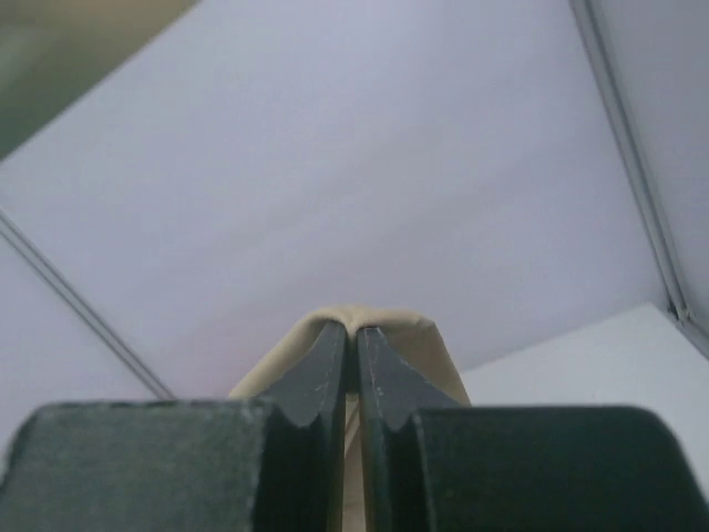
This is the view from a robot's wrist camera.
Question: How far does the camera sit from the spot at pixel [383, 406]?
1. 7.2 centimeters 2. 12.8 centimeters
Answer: 1

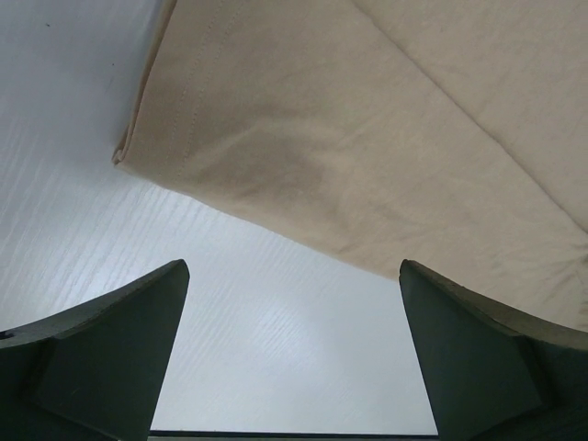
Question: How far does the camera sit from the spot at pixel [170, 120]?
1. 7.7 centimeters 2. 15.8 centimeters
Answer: 2

